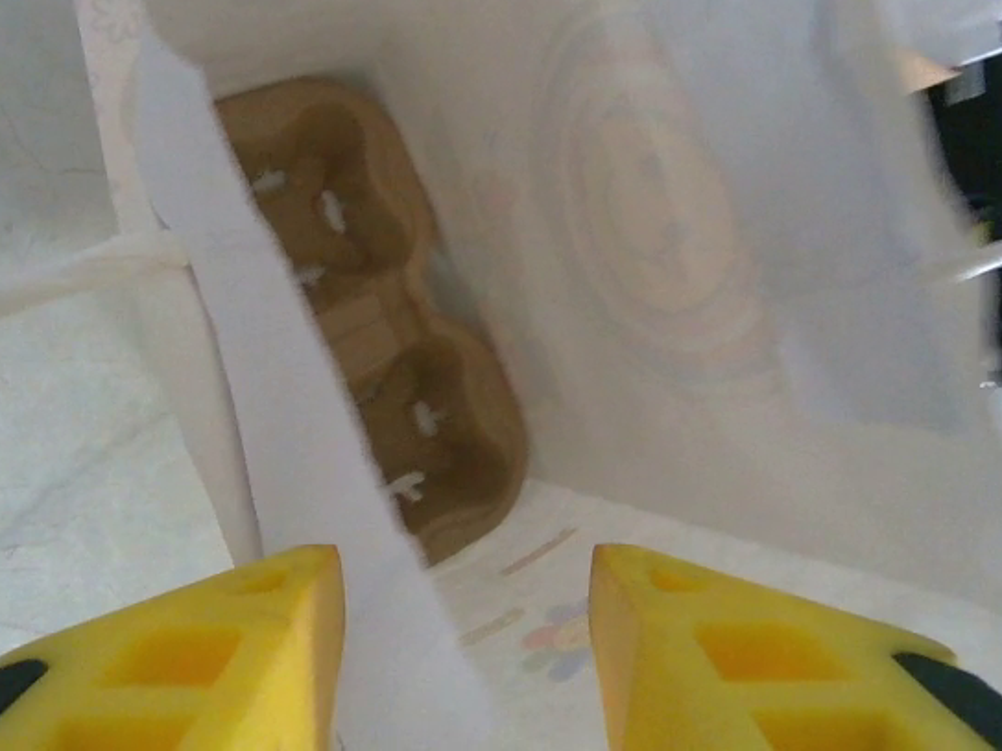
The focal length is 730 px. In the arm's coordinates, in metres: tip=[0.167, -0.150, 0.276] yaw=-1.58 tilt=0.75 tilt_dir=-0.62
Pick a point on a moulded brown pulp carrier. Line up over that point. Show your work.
Moulded brown pulp carrier: pixel (379, 327)
Where the gripper would land: (185, 464)
Gap right in the picture ≈ 0.074 m
Gap up in the picture ≈ 0.061 m
Picture right, in the arm's axes = (cos(yaw), sin(yaw)) = (cos(-1.58), sin(-1.58)) = (-0.009, -1.000)
Picture up, in the arm's axes = (-sin(yaw), cos(yaw)) = (1.000, -0.009)
Move = gap right × picture right + gap up × picture up = 0.074 × (-0.009, -1.000) + 0.061 × (1.000, -0.009) = (0.060, -0.075) m
New position = tip + move = (0.167, -0.150) + (0.060, -0.075) = (0.227, -0.225) m
Length of the move = √(0.060² + (-0.075)²) = 0.096 m
Already lined up (within 0.02 m)? 0.096 ≥ 0.02, so no
